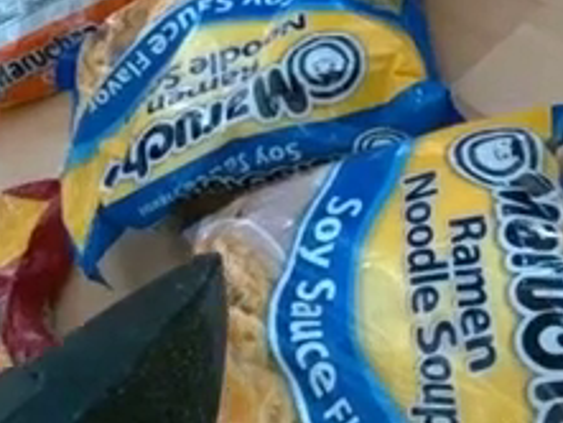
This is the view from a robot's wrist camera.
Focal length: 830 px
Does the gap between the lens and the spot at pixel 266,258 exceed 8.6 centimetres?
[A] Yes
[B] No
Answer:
A
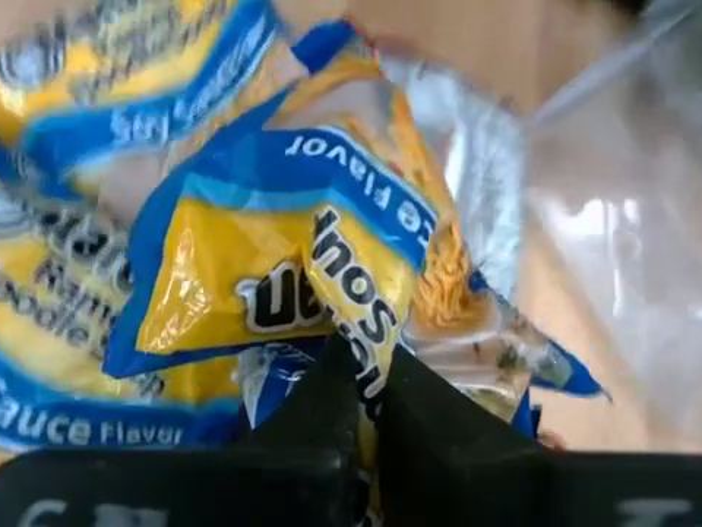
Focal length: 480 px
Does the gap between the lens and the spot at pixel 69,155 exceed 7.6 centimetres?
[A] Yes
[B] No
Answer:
A
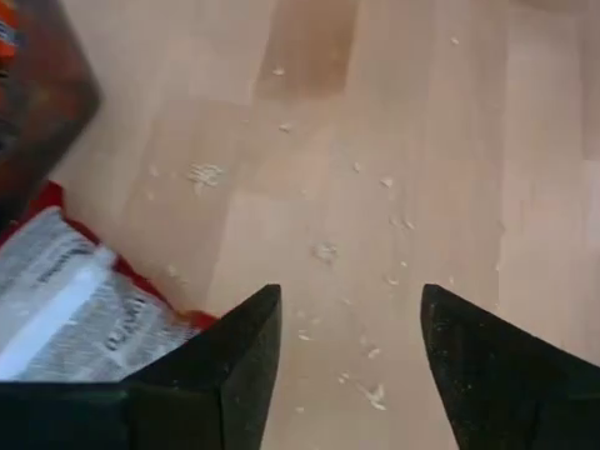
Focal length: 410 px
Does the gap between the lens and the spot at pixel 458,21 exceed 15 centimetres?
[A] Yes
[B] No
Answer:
A
